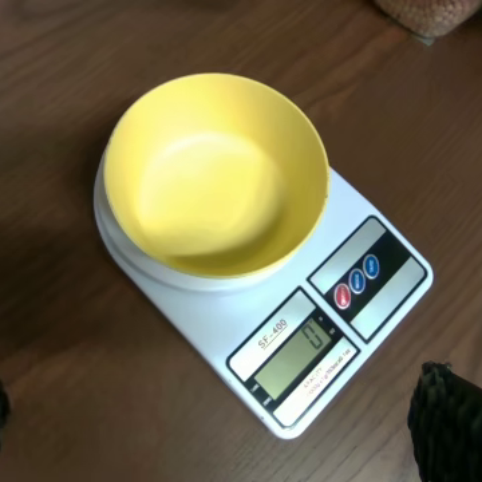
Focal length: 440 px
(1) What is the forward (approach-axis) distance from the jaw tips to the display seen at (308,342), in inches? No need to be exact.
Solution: 6
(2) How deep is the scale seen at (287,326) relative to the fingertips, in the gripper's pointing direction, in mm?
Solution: 148
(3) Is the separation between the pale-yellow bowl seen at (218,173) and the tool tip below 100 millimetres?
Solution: no
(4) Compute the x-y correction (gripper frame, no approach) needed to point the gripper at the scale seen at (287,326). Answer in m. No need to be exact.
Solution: right by 0.05 / down by 0.09
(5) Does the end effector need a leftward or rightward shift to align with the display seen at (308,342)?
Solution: right
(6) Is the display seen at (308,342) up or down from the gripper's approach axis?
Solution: down
